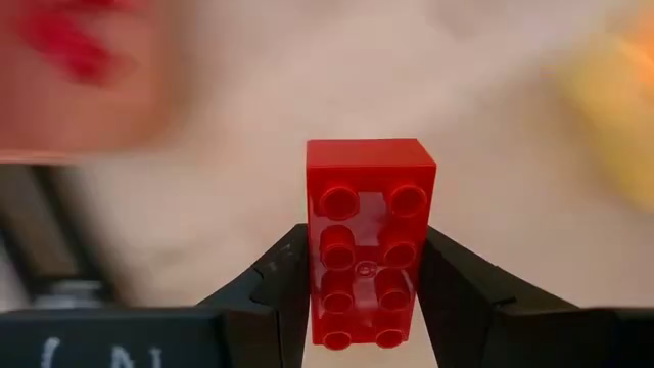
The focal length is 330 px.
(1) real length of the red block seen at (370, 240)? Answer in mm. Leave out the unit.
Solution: 61
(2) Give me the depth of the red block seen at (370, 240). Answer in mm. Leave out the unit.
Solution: 87
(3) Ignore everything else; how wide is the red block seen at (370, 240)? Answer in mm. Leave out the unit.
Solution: 31
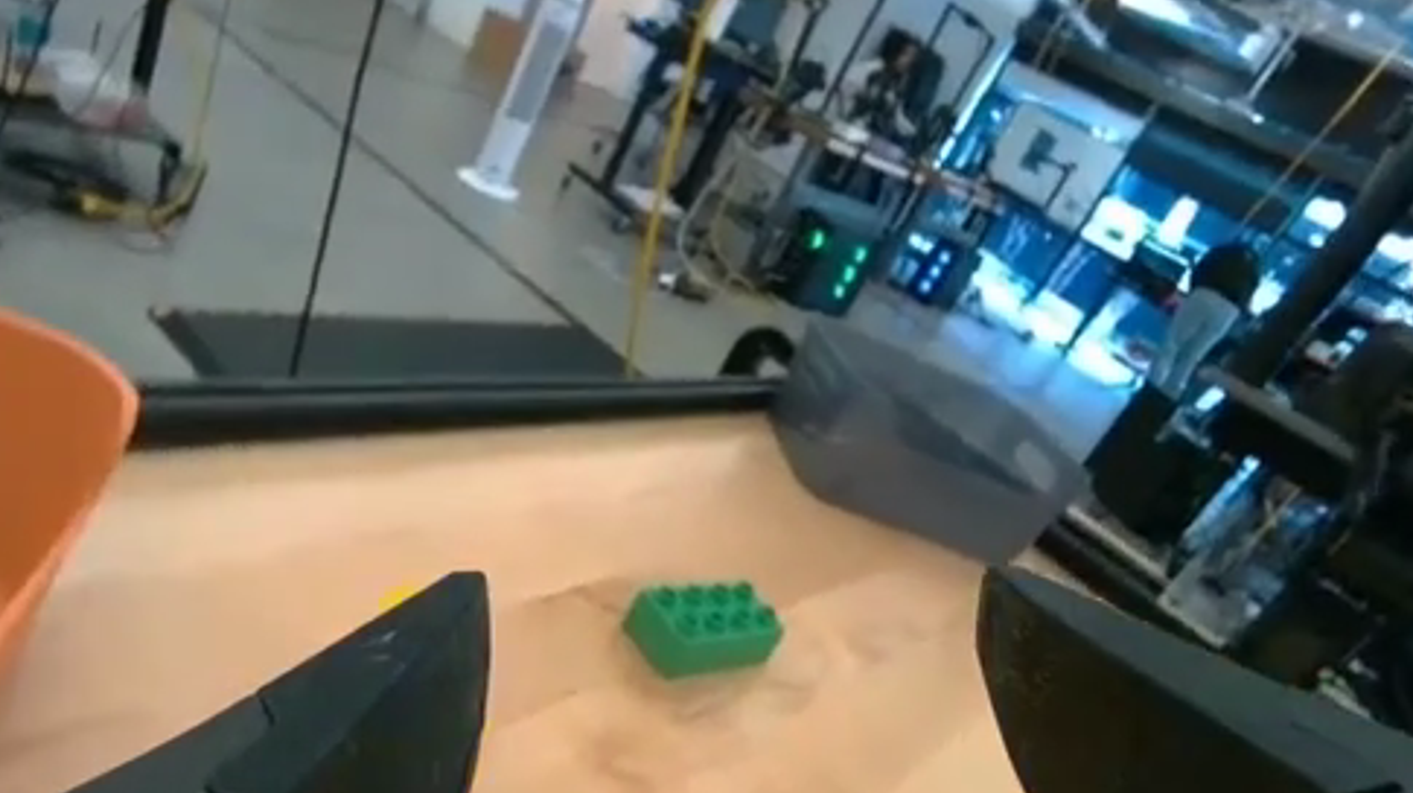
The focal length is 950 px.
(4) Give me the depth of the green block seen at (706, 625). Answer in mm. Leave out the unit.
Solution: 381
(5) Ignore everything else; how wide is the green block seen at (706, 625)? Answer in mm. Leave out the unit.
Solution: 35
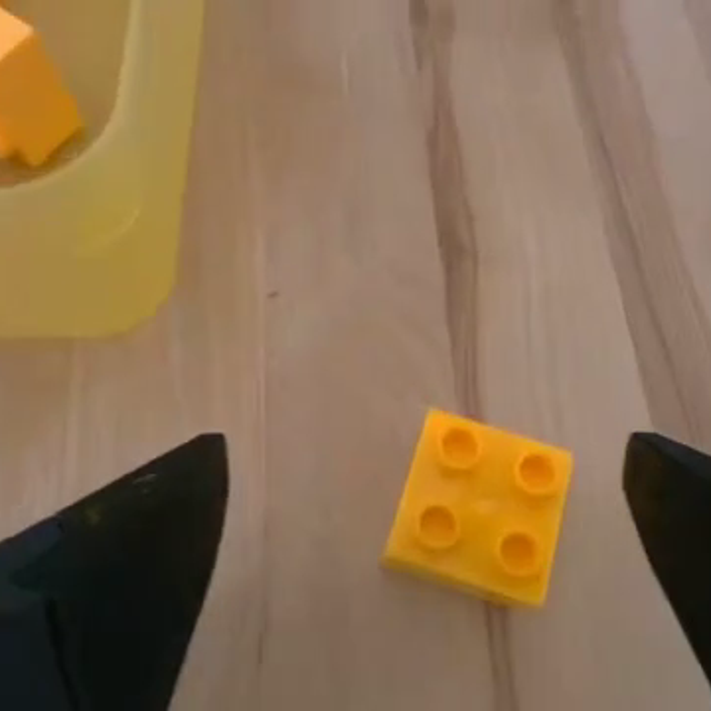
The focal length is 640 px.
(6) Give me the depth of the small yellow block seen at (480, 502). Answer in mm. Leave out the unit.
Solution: 134
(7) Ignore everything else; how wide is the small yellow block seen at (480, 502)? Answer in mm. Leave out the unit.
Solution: 33
